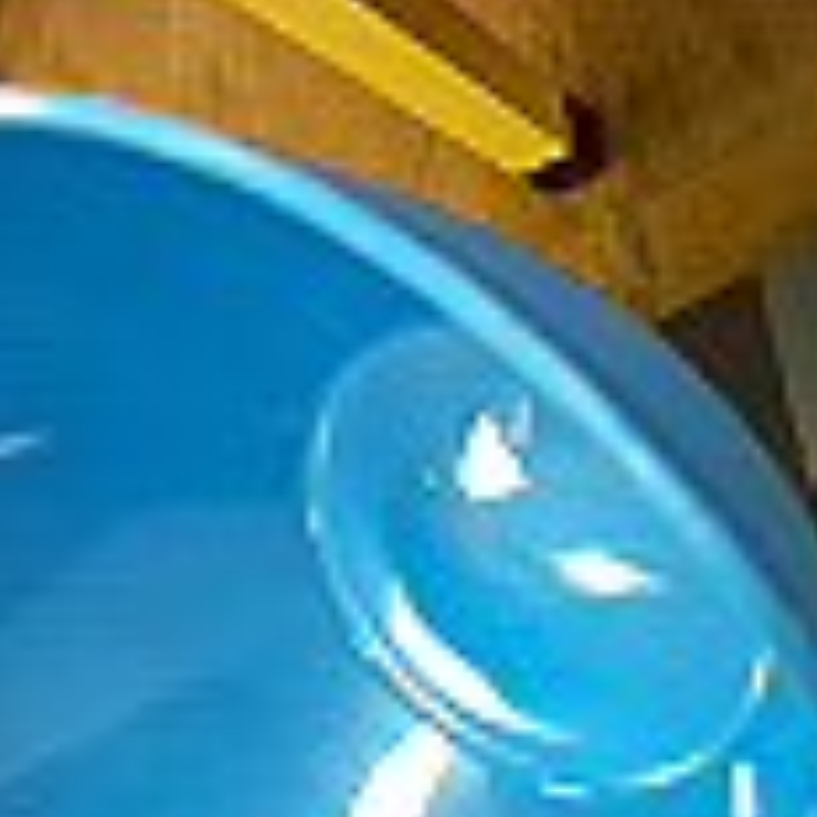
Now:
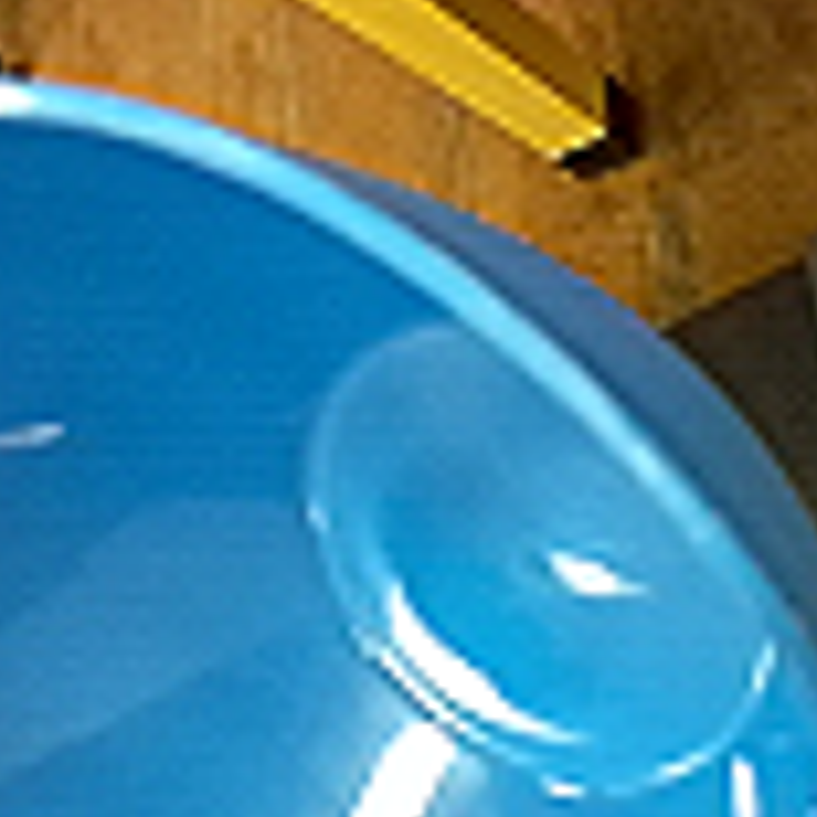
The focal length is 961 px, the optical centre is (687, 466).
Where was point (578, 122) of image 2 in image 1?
[544, 142]
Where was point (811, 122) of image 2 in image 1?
[766, 139]
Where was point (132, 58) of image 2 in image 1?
[102, 80]
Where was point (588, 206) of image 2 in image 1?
[553, 224]
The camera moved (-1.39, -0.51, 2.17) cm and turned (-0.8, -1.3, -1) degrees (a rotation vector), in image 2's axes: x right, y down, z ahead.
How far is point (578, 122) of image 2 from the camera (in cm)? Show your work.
In image 1: (544, 142)
Lens distortion: small
Without the rotation = (544, 142) rotated by (0.8, 1.3, 1) degrees = (571, 126)
Disparity in x = 571 − 578 = -7 px, too small to triangulate
Depth ≈ 94.6 cm
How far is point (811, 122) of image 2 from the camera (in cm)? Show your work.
In image 1: (766, 139)
Lens distortion: small
Without the rotation = (766, 139) rotated by (0.8, 1.3, 1) degrees = (794, 125)
Disparity in x = 794 − 811 = -17 px
Pixels from centre = 794 − 687 = 107 px
Depth = (focal length × move right − pixels from centre × move ahead) ÷ disparity = (961 × (-1.39) − 107 × 2.17) ÷ (-17) = (-1335.79 − 232.19) ÷ (-17) = -1567.98 ÷ (-17) = 92.2 cm
